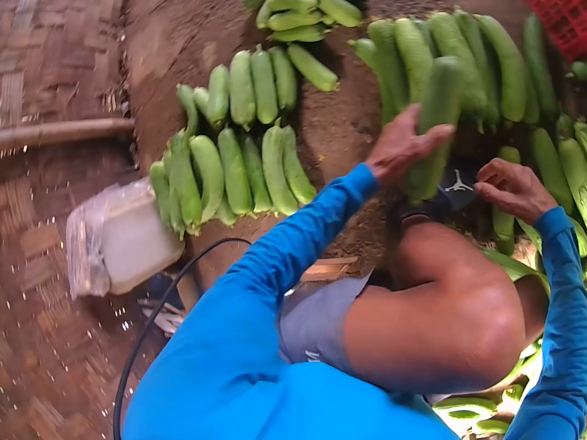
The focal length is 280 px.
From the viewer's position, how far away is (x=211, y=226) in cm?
92.5

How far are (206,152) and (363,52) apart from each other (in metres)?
0.43

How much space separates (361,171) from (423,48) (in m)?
0.30

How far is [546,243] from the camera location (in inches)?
9.43

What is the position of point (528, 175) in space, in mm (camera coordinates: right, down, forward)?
(306, -61, 262)

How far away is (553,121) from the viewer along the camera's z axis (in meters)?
0.37

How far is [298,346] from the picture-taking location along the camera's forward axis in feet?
1.11

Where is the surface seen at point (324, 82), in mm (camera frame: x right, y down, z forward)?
(64, -322, 587)

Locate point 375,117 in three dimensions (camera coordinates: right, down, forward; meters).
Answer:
(0.186, -0.245, 0.598)

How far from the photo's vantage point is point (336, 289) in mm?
385

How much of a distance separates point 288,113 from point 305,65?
0.424 ft

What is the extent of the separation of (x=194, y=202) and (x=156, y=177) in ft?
0.90

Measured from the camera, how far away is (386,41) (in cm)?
44.7

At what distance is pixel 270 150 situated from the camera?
2.078 feet

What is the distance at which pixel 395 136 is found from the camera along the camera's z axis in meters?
0.35

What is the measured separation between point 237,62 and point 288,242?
49.5 cm

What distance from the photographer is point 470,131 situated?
494mm

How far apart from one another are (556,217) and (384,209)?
44.4 cm
